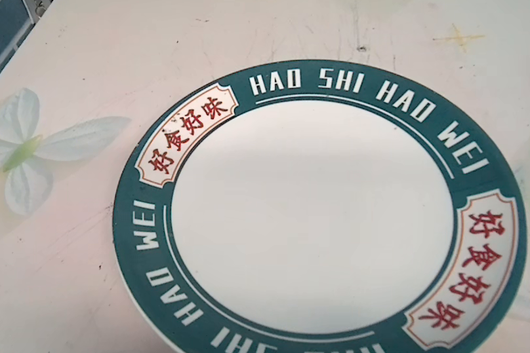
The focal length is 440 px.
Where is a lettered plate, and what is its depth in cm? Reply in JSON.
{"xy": [323, 219], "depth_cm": 21.6}
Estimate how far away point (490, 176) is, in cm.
19.8
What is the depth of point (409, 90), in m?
0.239
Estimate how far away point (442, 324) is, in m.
0.165
